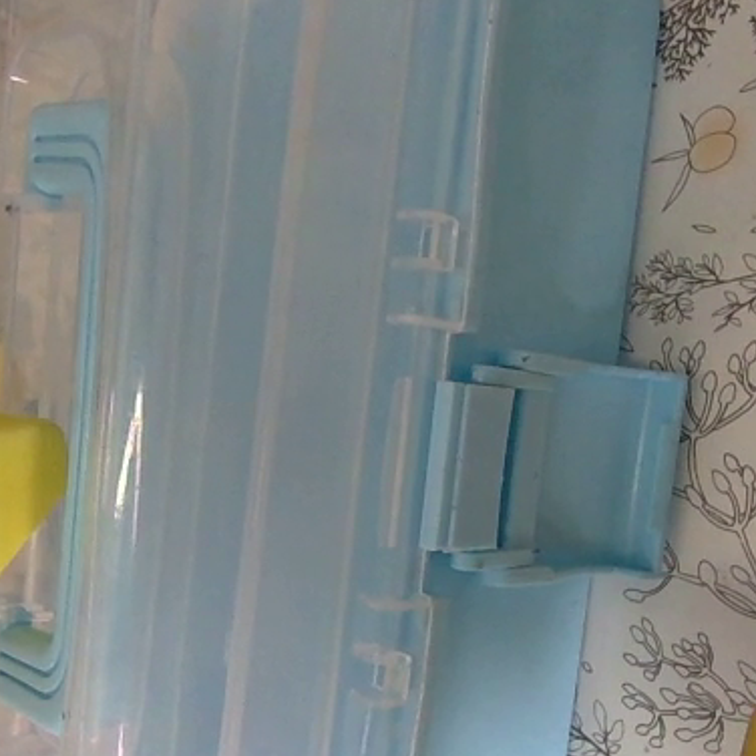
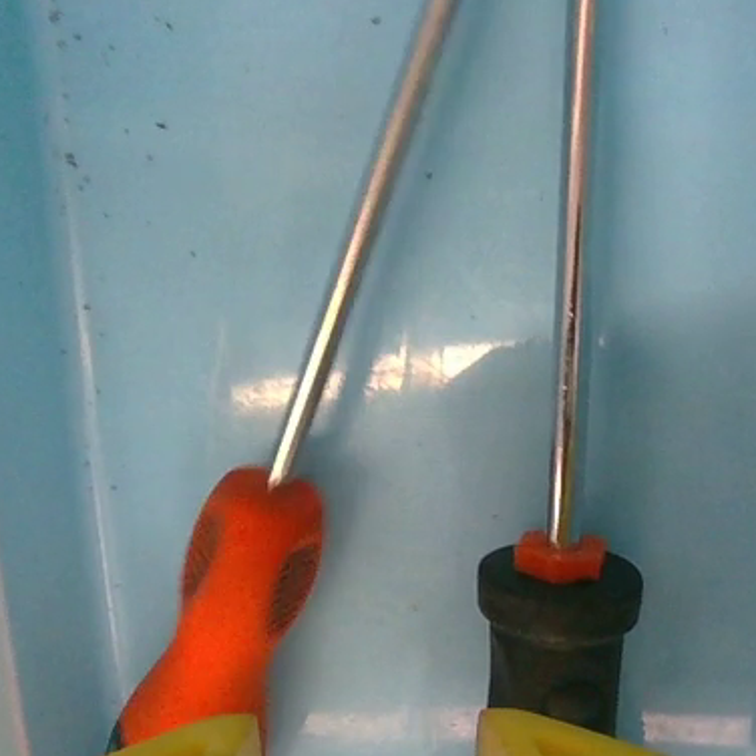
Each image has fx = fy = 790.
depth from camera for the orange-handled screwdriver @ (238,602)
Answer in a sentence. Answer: I'd estimate 5.2 inches.
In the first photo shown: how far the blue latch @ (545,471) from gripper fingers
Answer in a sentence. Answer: The blue latch @ (545,471) is 3.2 inches away.
